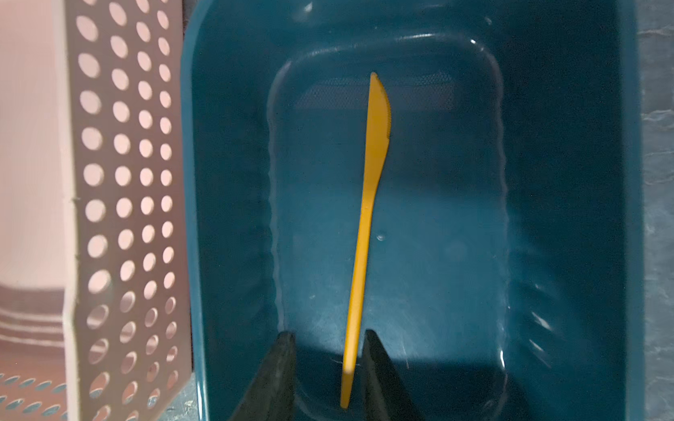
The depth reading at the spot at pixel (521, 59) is 13.1 cm.
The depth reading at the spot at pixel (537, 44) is 12.0 cm.
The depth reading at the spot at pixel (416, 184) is 16.0 cm.
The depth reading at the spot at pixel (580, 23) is 10.0 cm.
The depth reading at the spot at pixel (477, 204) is 15.5 cm.
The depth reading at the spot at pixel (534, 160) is 13.3 cm.
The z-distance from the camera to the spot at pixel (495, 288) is 15.7 cm.
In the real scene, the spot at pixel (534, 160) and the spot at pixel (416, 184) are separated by 5.6 cm, point to point.
